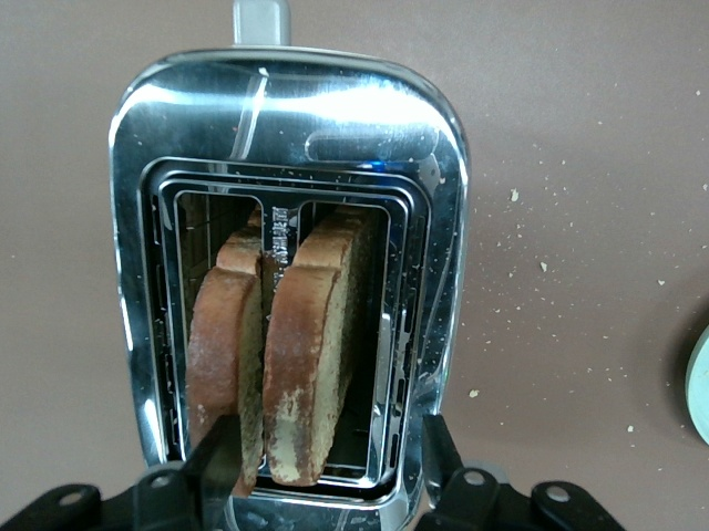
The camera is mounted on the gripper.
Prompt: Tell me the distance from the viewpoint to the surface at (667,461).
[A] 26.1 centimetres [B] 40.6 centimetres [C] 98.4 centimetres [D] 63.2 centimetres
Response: [B] 40.6 centimetres

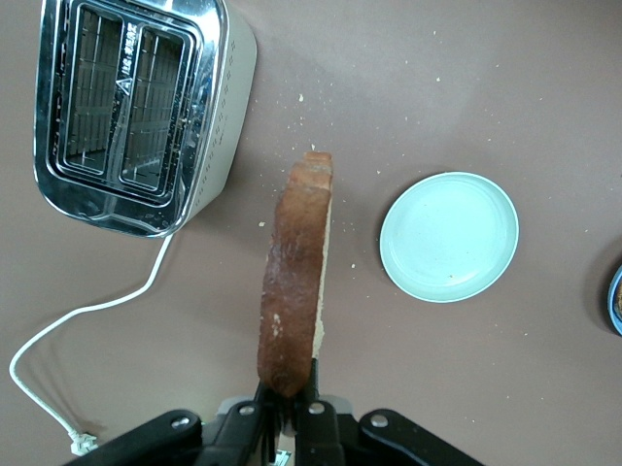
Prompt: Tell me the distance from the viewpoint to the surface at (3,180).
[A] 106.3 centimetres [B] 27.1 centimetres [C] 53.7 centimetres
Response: [C] 53.7 centimetres

